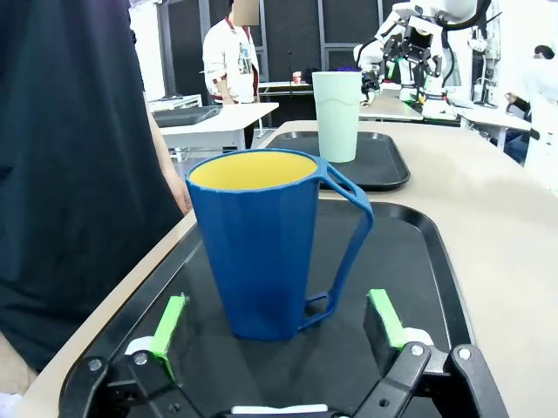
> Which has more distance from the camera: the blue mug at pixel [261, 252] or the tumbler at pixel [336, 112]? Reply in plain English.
the tumbler
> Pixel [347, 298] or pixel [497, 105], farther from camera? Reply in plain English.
It would be pixel [497, 105].
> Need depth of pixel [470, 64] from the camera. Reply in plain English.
It's roughly 2756 millimetres from the lens.
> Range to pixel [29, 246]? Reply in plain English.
Roughly 252 millimetres from the viewpoint.
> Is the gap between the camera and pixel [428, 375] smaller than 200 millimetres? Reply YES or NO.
YES
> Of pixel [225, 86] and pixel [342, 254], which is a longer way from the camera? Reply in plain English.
pixel [225, 86]
